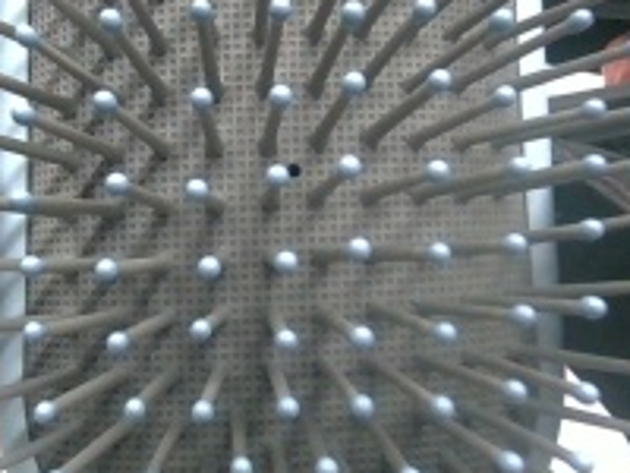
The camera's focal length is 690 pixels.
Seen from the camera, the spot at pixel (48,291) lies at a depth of 3.3 inches.
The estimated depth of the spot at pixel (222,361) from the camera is 3.4 inches.
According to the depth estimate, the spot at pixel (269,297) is 3.4 inches from the camera.
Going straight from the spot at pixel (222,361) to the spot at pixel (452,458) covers 1.2 inches.
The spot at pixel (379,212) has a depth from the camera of 3.5 inches.
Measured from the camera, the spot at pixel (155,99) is 3.4 inches away.
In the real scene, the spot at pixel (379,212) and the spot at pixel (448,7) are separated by 1.1 inches, point to point.
